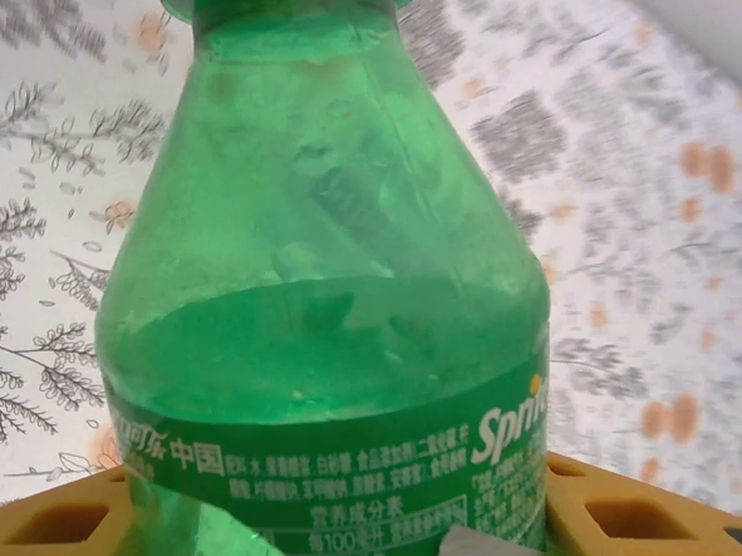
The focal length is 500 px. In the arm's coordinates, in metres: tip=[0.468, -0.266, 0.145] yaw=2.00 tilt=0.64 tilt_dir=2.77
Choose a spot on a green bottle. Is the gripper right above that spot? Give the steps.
Green bottle: at (329, 316)
Where the gripper would land: (344, 475)
Error right in the picture ≈ -0.019 m
Error up in the picture ≈ 0.033 m
Picture right, in the arm's axes = (cos(yaw), sin(yaw)) = (cos(2.00), sin(2.00)) = (-0.416, 0.909)
Picture up, in the arm's axes = (-sin(yaw), cos(yaw)) = (-0.909, -0.416)
Move = error right × picture right + error up × picture up = -0.019 × (-0.416, 0.909) + 0.033 × (-0.909, -0.416) = (-0.022, -0.031) m
Target = tip + move = (0.468, -0.266) + (-0.022, -0.031) = (0.446, -0.297) m
Distance to move = √((-0.022)² + (-0.031)²) = 0.038 m
Lined up (within 0.02 m)? 0.038 ≥ 0.02, so no
